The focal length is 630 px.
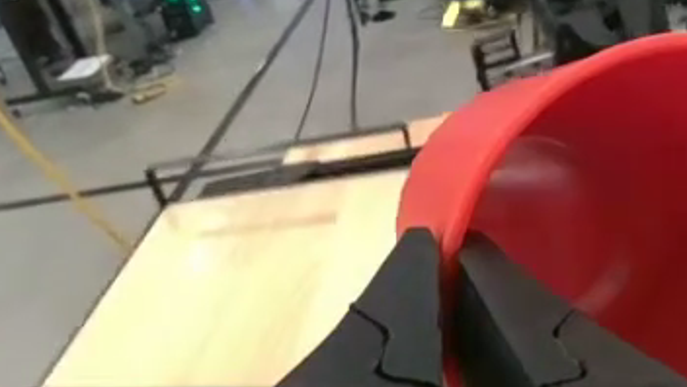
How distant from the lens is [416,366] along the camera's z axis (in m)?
0.06

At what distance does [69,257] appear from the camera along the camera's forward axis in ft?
8.38

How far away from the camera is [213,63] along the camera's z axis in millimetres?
4303

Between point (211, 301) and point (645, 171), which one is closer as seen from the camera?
point (645, 171)

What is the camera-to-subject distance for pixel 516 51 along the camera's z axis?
1.414ft

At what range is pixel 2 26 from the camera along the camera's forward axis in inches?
178.72

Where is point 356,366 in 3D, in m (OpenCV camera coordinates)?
(0.001, 0.017, 0.063)

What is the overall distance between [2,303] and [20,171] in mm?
1337

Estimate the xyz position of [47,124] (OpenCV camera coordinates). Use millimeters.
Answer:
(-1893, -451, 4157)

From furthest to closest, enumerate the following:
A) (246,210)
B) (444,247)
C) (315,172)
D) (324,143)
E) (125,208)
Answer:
(125,208)
(324,143)
(315,172)
(246,210)
(444,247)

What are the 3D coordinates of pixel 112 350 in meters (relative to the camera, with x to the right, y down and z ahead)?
(-0.129, 0.087, 0.369)

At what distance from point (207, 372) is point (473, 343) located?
0.900 feet

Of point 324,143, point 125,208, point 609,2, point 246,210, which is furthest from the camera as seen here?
point 125,208

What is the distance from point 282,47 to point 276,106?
3.213 feet

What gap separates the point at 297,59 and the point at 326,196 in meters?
3.55

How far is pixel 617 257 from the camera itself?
0.16 meters

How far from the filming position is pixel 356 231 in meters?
0.41

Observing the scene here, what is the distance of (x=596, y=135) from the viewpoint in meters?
0.15

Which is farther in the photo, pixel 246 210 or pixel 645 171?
pixel 246 210

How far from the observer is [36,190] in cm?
324.3

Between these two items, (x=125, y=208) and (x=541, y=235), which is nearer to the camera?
(x=541, y=235)

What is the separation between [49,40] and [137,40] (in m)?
0.61

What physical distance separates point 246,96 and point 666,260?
3482 millimetres
